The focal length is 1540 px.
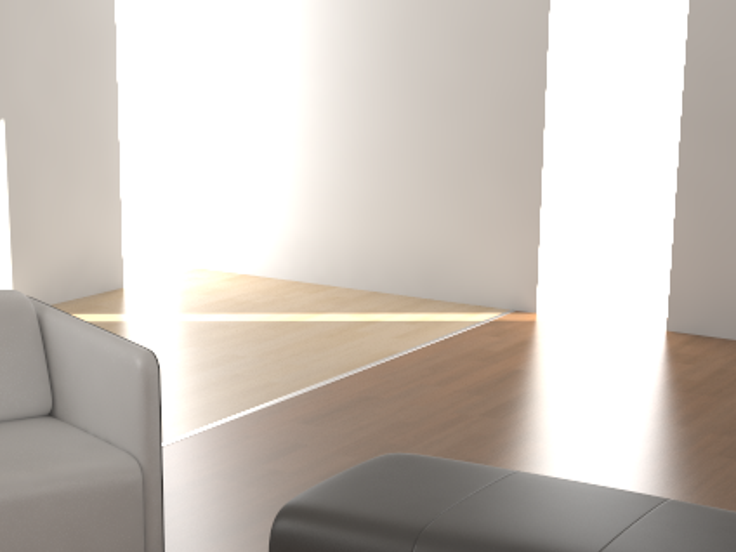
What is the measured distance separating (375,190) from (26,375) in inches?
157

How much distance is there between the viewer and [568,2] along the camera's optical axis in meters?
7.76

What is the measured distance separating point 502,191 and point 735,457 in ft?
8.95

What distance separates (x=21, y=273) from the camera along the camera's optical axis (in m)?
7.65

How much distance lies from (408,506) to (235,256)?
5.09 meters

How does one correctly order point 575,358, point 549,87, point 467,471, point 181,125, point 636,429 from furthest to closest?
point 181,125
point 549,87
point 575,358
point 636,429
point 467,471

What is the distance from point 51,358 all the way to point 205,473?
0.87 m

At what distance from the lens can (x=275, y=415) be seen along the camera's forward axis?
589 centimetres

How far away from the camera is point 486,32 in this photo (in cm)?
778

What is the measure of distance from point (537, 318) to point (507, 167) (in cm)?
78

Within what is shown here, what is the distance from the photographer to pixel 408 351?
22.9ft

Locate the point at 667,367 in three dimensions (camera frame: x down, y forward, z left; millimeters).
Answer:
(402, 6757, -1327)

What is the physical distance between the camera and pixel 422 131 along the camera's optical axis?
8047 mm

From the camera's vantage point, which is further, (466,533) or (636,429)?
(636,429)

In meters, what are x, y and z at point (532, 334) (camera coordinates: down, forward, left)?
(0.28, 7.37, -0.79)

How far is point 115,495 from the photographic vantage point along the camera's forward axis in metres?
4.03

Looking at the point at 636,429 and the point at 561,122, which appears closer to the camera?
the point at 636,429

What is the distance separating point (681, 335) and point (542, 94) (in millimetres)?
1375

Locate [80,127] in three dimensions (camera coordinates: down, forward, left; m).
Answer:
(-0.73, 7.92, 1.43)

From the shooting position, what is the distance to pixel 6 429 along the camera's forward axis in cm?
435

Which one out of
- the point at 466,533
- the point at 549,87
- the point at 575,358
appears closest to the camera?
the point at 466,533

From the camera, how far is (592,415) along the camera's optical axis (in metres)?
5.95

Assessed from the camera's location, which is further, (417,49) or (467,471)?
(417,49)
